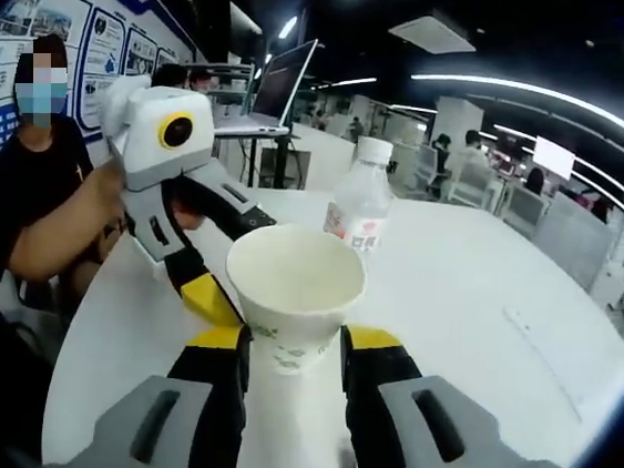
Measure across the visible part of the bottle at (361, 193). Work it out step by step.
Physical size ~ 5.4 cm
Opposite edges: (335, 184), (391, 204)
Apparent size = sqrt((391 - 335)**2 + (204 - 184)**2) = 59 px
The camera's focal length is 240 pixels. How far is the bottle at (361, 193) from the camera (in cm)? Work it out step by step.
Distance = focal length * physical size / apparent size = 240 * 5.4 / 59 = 22.0 cm
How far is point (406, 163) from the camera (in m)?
4.014
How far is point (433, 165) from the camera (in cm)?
280.2
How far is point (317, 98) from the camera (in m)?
4.924
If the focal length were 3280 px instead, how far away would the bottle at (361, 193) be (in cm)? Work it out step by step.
Distance = focal length * physical size / apparent size = 3280 * 5.4 / 59 = 300.2 cm
